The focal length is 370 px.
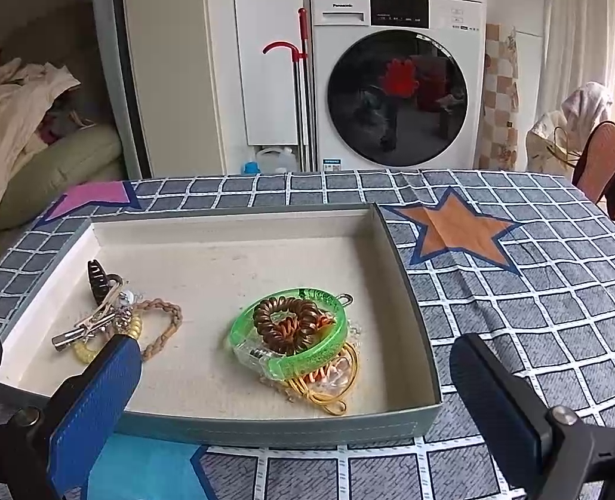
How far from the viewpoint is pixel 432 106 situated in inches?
45.35

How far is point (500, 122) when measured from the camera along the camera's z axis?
1200 mm

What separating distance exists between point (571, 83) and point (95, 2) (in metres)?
1.513

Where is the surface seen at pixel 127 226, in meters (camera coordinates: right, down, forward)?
(-0.179, -0.022, 0.334)

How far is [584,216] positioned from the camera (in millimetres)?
361

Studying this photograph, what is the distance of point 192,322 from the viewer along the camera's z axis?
0.847 feet

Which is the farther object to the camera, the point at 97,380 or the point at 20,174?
the point at 20,174

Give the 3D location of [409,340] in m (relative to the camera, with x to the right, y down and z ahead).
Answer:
(0.064, 0.057, 0.220)

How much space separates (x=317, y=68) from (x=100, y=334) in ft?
3.702

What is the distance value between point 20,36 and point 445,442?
2039 mm

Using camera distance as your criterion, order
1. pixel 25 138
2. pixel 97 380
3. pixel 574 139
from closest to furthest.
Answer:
pixel 97 380 → pixel 574 139 → pixel 25 138

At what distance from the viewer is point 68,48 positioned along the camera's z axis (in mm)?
1039

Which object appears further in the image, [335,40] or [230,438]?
[335,40]

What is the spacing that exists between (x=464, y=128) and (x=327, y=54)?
21.72 inches

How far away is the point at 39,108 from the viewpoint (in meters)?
0.844

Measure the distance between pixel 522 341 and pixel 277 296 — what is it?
0.589ft

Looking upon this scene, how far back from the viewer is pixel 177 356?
9.13 inches

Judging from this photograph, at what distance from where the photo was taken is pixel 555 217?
363mm

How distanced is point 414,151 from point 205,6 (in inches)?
33.64

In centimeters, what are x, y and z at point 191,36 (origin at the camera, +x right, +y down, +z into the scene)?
(-31.5, -58.2, 84.7)

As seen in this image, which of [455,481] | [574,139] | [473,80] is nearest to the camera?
[455,481]

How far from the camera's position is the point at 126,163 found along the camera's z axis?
3.645 feet
